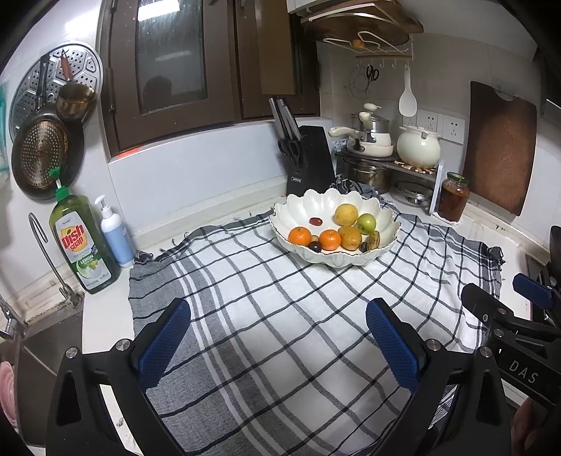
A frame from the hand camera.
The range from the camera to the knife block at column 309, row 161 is sixty centimetres.
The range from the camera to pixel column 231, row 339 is twenty-nine centimetres.
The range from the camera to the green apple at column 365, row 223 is forty-six centimetres.
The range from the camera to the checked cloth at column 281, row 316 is thirty-three centimetres.
